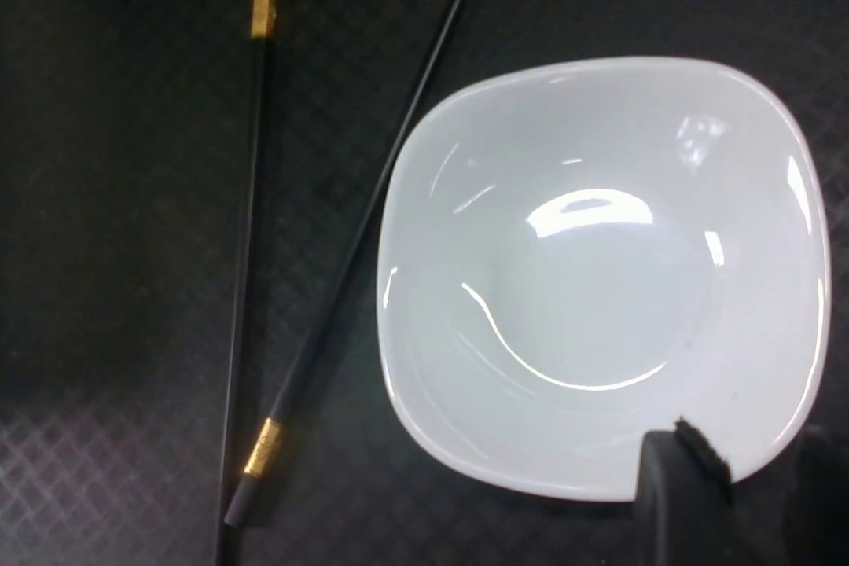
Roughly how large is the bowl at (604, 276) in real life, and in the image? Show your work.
Physical size ≈ 12.9 cm
Opposite edges: (377, 279), (829, 279)
Size in the image = 829 - 377 = 452 px
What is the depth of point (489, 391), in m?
0.219
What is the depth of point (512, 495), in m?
0.228
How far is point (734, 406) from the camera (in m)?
0.197
